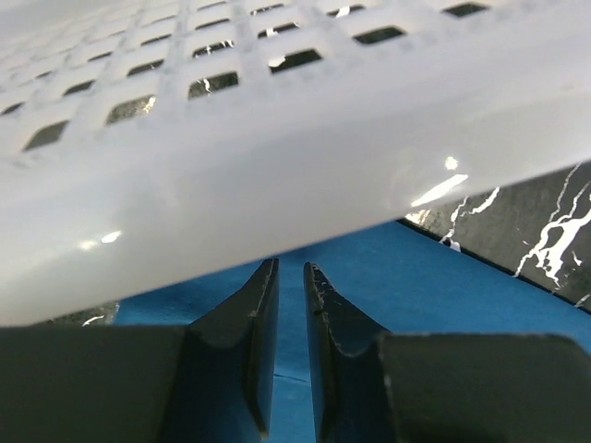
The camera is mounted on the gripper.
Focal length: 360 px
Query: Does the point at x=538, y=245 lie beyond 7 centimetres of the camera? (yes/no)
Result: yes
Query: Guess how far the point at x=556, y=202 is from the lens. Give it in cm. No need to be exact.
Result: 17 centimetres
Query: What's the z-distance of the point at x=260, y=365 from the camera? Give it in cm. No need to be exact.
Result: 8 centimetres
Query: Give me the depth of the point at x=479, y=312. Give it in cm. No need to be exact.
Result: 19 centimetres
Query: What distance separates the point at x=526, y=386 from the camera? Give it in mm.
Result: 31 millimetres
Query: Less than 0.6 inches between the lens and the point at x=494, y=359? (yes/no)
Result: no
